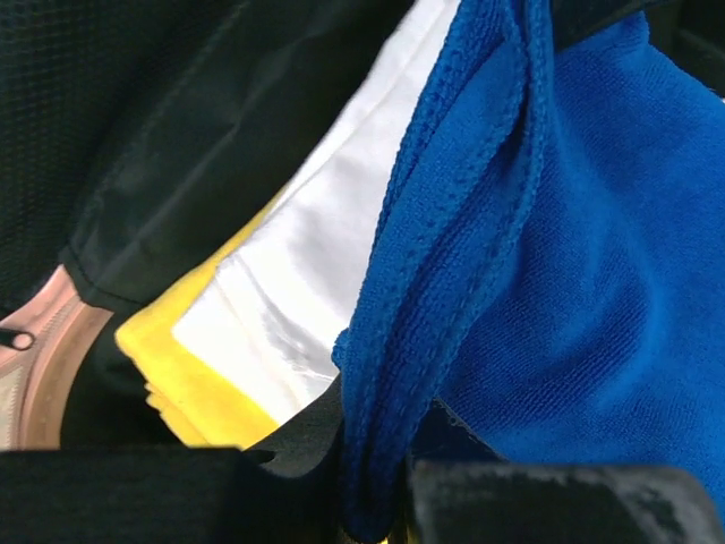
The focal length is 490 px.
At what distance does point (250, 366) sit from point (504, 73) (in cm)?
15.6

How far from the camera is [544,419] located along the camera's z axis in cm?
14.1

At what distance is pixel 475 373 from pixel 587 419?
0.035 meters

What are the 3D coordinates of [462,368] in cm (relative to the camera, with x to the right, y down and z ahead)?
(3.1, 2.9, 14.8)

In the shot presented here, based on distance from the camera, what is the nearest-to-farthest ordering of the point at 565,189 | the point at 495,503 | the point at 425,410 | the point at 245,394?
the point at 495,503
the point at 425,410
the point at 565,189
the point at 245,394

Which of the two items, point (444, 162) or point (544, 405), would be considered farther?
point (544, 405)

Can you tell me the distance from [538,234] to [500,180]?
5.3 centimetres

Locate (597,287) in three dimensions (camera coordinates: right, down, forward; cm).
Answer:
(7.1, 0.5, 14.2)

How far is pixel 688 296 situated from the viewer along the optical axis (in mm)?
147

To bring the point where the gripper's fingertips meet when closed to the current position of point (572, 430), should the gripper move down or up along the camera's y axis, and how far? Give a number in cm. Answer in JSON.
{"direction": "down", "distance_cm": 2.3}

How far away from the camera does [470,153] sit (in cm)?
9.1

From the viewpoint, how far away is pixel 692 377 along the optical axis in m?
0.143

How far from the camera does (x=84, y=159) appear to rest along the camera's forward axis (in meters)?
0.228

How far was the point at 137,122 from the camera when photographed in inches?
9.24

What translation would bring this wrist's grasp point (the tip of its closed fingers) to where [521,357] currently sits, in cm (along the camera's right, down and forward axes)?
(4.0, 0.2, -0.4)

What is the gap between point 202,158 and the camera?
227 mm

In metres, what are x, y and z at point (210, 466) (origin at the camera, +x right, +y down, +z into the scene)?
(-0.010, 0.013, 0.034)

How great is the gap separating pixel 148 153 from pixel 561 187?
0.185 m

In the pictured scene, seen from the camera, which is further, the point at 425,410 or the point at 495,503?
the point at 425,410

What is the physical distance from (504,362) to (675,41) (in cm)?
24.0

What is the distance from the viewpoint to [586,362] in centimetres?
14.1

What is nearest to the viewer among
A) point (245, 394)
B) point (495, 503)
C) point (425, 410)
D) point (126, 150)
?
point (495, 503)

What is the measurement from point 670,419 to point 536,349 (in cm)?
4.6

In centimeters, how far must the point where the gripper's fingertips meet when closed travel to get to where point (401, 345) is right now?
6.3

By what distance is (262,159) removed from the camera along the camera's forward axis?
9.07 inches

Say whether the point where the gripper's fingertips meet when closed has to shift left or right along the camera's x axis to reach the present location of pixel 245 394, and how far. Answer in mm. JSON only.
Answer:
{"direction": "left", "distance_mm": 56}

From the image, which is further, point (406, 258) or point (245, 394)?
point (245, 394)
